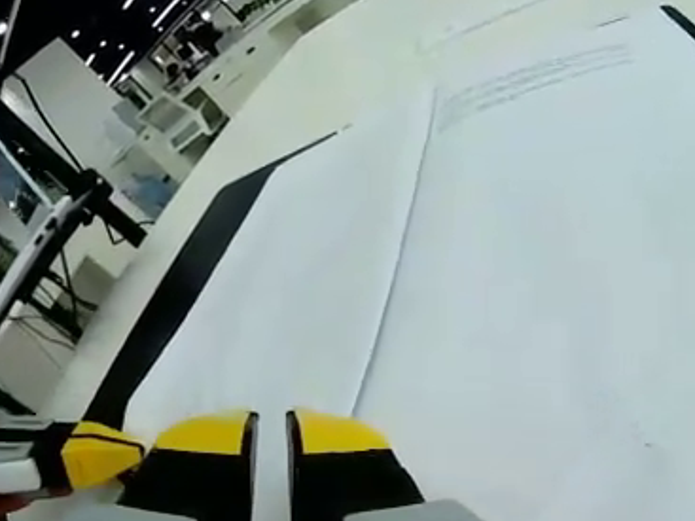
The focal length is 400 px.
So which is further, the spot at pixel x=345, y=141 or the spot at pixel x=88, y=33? The spot at pixel x=88, y=33.
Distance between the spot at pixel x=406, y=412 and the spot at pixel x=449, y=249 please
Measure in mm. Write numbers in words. Seventy millimetres.
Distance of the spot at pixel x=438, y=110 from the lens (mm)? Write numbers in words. Two hundred forty-six millimetres.
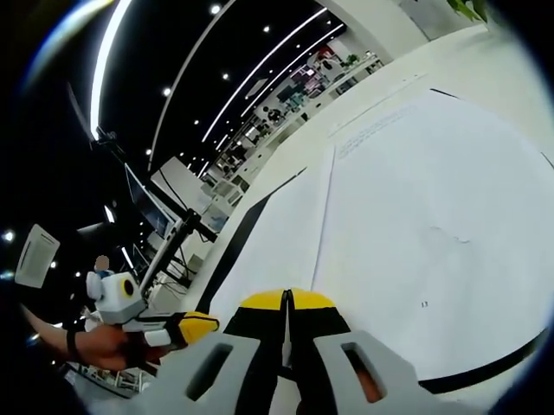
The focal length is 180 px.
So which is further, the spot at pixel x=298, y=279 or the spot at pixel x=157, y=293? The spot at pixel x=157, y=293.
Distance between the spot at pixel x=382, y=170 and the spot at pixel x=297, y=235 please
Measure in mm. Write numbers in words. One hundred five millimetres.
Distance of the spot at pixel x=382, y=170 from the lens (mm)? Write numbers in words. One hundred forty-two millimetres.
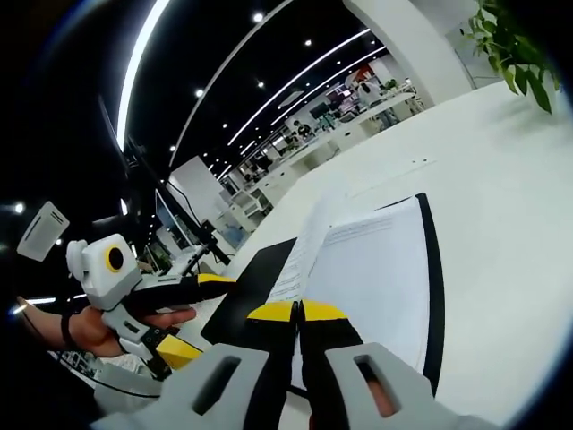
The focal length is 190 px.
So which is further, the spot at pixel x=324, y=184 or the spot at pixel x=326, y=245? The spot at pixel x=324, y=184.
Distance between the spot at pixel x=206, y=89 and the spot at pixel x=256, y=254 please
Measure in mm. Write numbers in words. Three thousand one hundred twenty-one millimetres.
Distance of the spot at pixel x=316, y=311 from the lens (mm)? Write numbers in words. Ninety-three millimetres.
